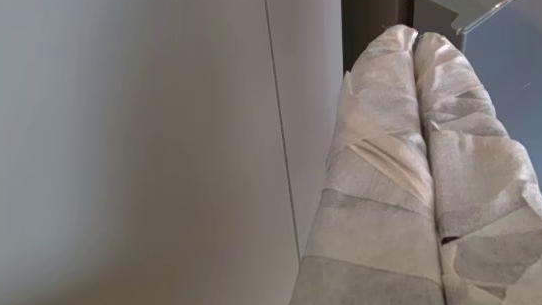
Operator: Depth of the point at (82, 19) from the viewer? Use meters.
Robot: About 0.320 meters.
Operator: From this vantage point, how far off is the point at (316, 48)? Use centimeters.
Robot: About 46.4 centimeters.
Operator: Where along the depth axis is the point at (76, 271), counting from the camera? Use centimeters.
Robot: About 42.3 centimeters.
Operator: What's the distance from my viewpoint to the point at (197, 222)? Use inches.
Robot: About 19.0 inches.
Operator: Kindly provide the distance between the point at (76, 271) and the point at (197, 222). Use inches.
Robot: About 3.6 inches.
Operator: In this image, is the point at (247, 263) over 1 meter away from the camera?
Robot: No.
